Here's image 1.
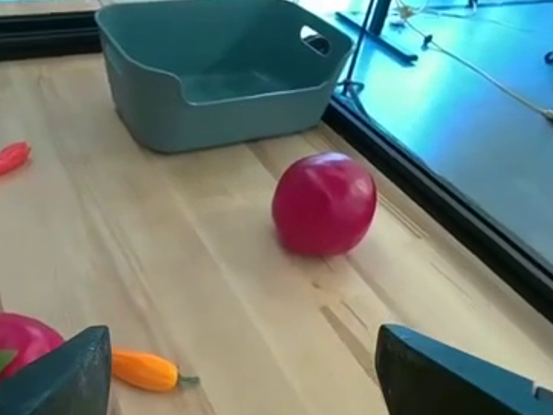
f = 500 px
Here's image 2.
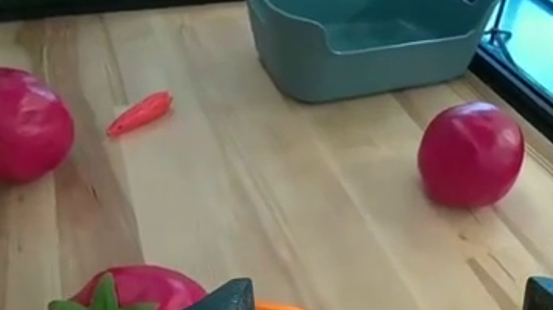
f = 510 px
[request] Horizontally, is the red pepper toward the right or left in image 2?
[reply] Left
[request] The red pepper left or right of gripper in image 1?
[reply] Left
